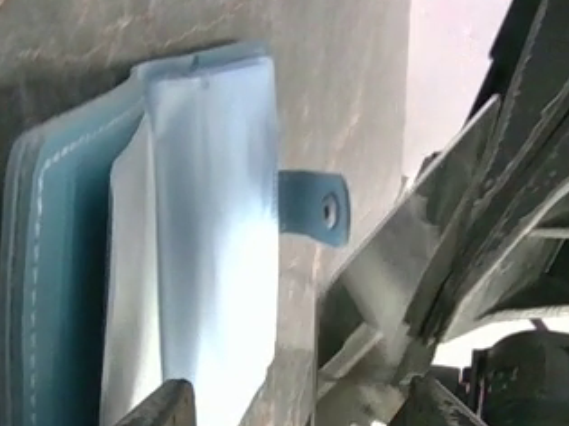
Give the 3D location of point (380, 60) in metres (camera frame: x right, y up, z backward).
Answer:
(0.060, 0.094, -0.498)

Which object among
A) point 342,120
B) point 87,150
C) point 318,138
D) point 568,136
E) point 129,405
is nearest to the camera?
point 87,150

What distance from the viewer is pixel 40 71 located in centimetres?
13.1

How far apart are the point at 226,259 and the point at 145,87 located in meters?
0.060

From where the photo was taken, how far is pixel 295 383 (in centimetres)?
33.5

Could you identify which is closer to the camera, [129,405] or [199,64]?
[129,405]

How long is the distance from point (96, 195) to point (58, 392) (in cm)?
3.4

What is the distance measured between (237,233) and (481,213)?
2.62 inches

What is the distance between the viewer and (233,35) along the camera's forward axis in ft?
0.736

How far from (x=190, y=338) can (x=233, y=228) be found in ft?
0.114

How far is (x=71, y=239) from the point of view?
12.9 centimetres

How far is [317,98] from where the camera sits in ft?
1.079

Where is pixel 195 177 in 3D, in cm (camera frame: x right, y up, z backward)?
(-2.0, 0.8, -18.2)

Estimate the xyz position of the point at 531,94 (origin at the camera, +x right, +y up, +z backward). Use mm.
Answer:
(60, 28, -191)

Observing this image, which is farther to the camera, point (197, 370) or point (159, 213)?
point (197, 370)

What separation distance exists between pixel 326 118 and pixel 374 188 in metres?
0.180

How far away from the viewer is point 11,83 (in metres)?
0.124

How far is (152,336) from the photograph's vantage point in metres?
0.168

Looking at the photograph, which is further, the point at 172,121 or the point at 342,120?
the point at 342,120

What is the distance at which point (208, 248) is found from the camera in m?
0.193

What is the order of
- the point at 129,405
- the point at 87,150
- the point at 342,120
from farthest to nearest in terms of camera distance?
the point at 342,120 → the point at 129,405 → the point at 87,150

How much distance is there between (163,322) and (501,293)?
0.082 m

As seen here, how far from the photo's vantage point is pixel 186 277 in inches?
7.17
